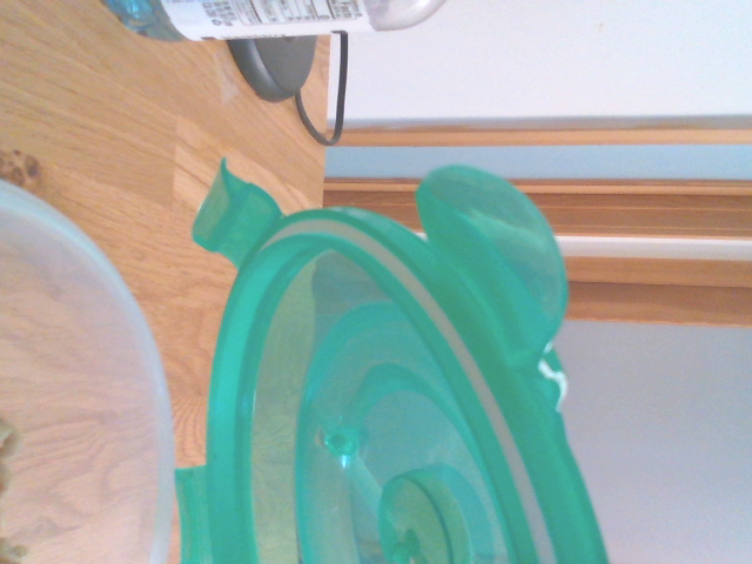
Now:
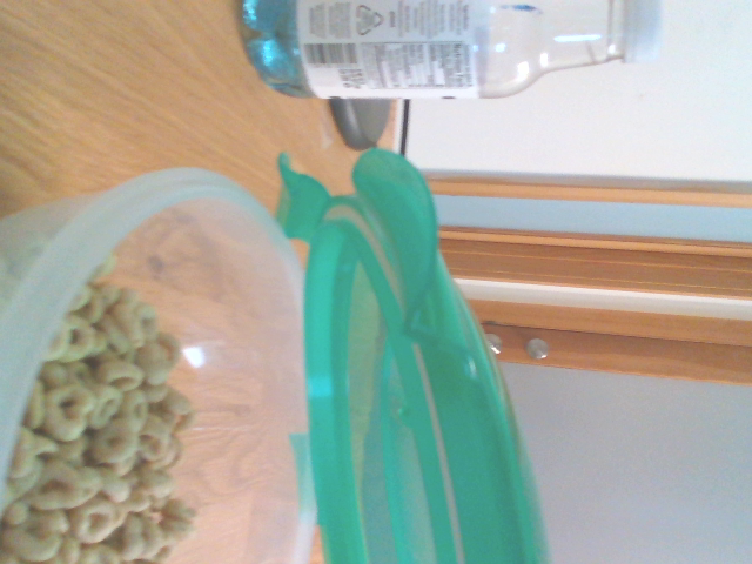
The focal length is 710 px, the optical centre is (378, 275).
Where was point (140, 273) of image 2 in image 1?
out of view
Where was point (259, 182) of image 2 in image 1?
[128, 146]
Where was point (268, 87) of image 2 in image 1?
[132, 31]
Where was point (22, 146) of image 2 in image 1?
out of view
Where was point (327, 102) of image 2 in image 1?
[226, 47]
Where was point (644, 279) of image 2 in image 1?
[619, 223]
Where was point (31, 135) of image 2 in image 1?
out of view
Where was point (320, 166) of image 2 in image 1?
[222, 122]
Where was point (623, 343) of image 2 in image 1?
[601, 290]
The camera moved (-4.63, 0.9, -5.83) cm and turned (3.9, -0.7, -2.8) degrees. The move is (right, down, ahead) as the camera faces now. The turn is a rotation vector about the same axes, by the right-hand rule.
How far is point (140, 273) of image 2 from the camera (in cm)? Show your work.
Match in image 1: out of view, so can't triangulate
Depth by eye ~ 30.3 cm
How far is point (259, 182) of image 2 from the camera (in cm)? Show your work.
Match in image 1: (128, 146)
Lens distortion: small
With the camera's turn undone = (128, 146) rotated by (-3.9, 0.7, 2.8) degrees = (146, 184)
Parallax in x = 146 - 259 = -113 px
Pixels from centre = 146 - 378 = -232 px
Depth = (focal length * move right - pixels from centre * move ahead) / parallax = (710 * (-4.63) - (-232) * (-5.83)) / (-113) = (-3287.3 - 1352.56) / (-113) = -4639.86 / (-113) = 41.1 cm
